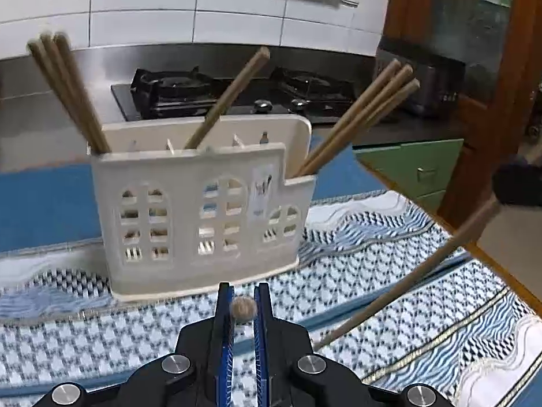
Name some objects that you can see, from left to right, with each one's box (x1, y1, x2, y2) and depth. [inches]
1. white plastic utensil holder: [92, 115, 316, 300]; 10.7 in
2. black gas stove: [112, 67, 356, 124]; 38.9 in

